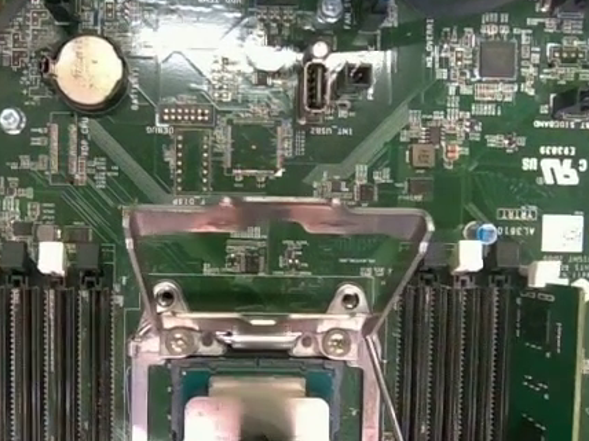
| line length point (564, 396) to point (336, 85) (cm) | 10.7 |
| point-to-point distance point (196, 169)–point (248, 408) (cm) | 7.3 |
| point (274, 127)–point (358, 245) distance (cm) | 4.4 |
